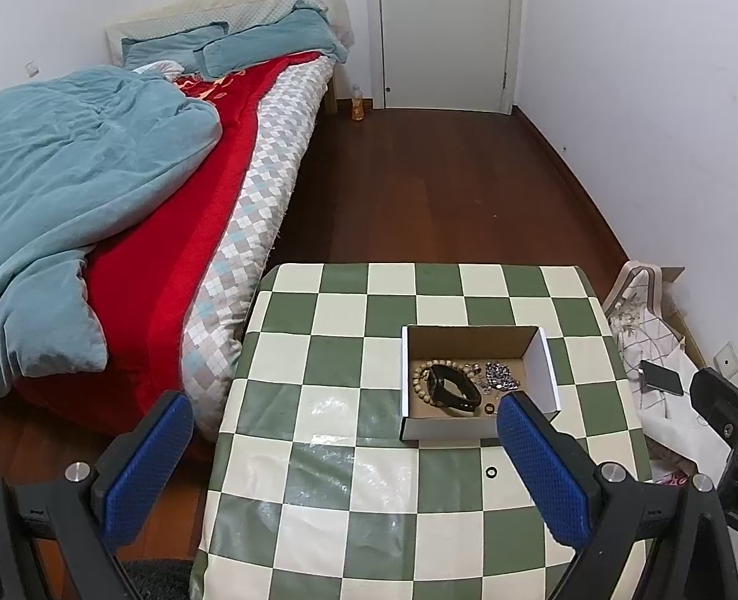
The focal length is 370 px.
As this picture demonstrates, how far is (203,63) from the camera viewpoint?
60.92 inches

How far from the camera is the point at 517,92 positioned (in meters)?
2.08

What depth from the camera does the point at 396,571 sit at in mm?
325

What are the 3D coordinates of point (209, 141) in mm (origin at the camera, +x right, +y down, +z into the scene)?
(-398, -400, 813)

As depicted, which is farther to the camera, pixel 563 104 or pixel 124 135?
pixel 563 104

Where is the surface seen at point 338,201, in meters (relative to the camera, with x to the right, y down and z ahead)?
(-0.127, -0.412, 1.520)

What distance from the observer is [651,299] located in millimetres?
829

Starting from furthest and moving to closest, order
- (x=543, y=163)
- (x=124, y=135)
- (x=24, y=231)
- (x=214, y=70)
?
(x=543, y=163)
(x=214, y=70)
(x=124, y=135)
(x=24, y=231)

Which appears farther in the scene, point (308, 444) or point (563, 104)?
point (563, 104)

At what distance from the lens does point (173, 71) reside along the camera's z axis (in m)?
1.50

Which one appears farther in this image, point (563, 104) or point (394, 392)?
point (563, 104)

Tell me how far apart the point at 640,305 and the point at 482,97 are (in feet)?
6.14

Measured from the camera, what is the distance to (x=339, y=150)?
1.83 m

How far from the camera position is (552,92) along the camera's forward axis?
1600 mm

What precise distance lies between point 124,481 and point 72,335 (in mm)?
519

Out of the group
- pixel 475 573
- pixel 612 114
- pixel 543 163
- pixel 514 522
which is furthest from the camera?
pixel 543 163

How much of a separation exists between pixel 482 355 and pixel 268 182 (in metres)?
0.61

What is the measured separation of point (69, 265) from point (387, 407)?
0.54 metres

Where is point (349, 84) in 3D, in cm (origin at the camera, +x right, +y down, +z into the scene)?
(-10.5, -136.9, 208.8)

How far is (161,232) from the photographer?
0.62 metres

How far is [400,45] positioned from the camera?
1.88 metres

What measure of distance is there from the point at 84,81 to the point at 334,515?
1491 mm

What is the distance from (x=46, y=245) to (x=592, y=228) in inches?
71.79
